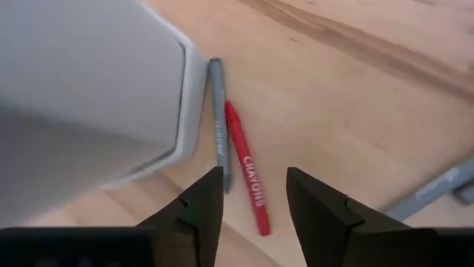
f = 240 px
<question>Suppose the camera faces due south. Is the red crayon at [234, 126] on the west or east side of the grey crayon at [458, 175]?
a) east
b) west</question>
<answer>a) east</answer>
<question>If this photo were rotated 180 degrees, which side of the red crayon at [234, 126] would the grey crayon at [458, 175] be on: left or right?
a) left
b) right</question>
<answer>a) left</answer>
